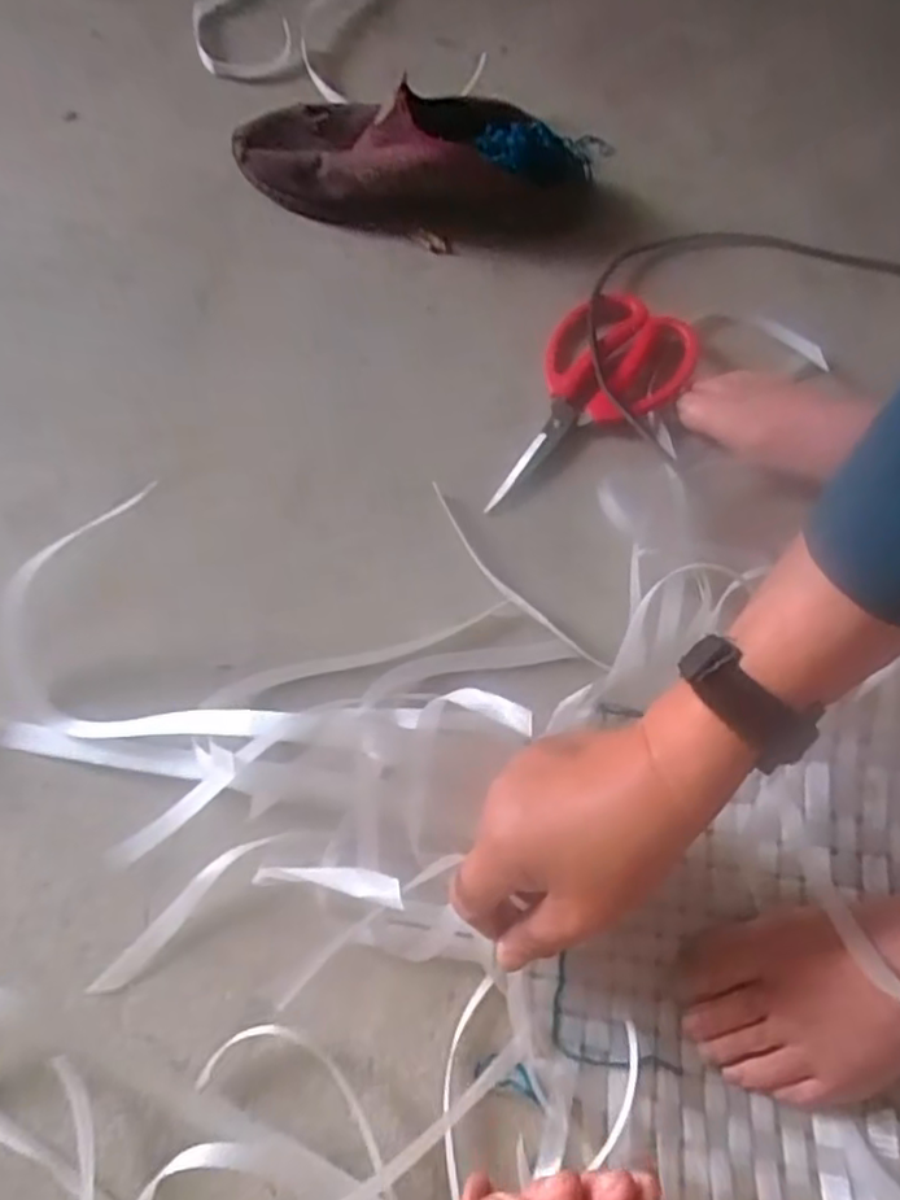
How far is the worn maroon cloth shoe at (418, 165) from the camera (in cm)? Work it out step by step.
Edge pixels: (236, 129), (589, 199)
Real size parallel to the image plane ≈ 25.1 cm
Size in the image = sqrt((589 - 236)^2 + (199 - 129)^2) = 360 px
Focal length ≈ 810 px
Distance from the camera = focal length * real size / size in the image = 810 * 25.1 / 360 = 56.5 cm
